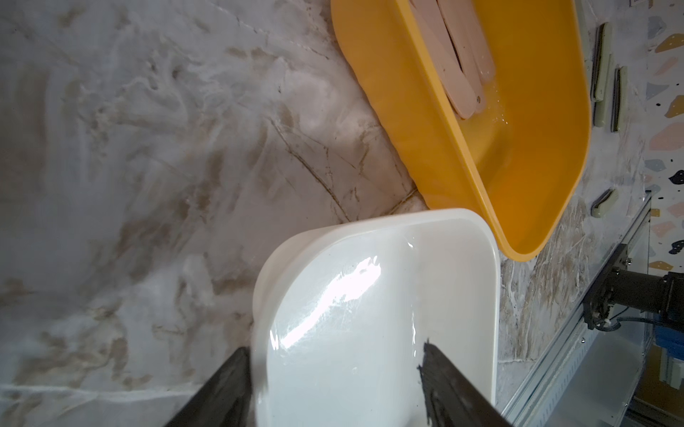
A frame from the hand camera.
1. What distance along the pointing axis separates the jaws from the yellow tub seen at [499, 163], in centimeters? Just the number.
19.1
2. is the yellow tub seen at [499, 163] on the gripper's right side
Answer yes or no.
Yes.
